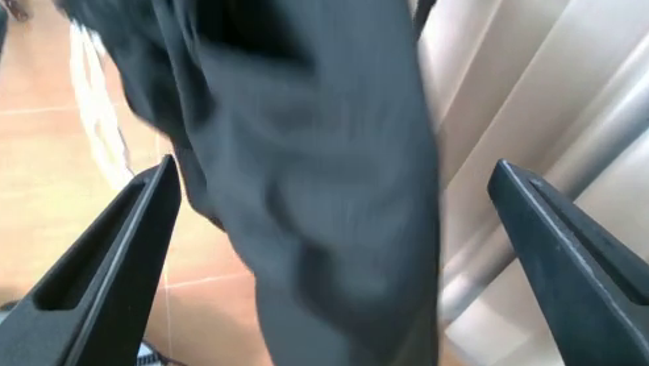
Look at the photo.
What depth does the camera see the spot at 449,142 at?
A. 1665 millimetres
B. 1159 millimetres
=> B
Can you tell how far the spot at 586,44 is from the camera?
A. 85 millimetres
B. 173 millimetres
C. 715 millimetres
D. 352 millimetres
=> C
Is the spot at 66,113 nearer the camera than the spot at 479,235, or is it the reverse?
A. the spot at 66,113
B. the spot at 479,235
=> B
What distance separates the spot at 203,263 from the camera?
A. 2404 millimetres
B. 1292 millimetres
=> B
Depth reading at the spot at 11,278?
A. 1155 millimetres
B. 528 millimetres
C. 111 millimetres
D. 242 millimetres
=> A
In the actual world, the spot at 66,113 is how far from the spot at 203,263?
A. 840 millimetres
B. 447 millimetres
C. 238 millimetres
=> A
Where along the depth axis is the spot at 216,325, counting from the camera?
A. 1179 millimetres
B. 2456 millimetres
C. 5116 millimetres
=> A
